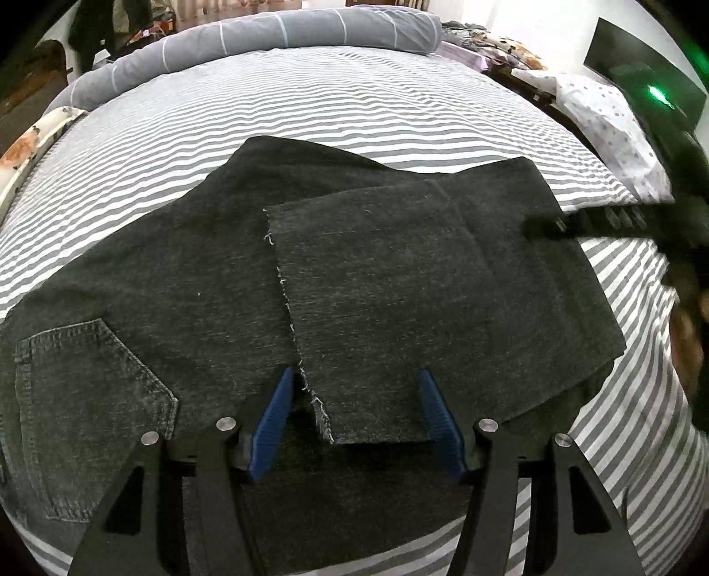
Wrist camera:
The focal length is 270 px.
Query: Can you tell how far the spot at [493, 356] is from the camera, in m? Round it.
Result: 0.13 meters
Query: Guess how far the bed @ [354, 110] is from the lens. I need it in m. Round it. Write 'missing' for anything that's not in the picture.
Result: 0.27 meters
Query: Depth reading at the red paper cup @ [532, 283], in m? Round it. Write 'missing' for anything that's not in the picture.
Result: missing
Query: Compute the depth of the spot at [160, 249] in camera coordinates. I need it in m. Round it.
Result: 0.14 meters
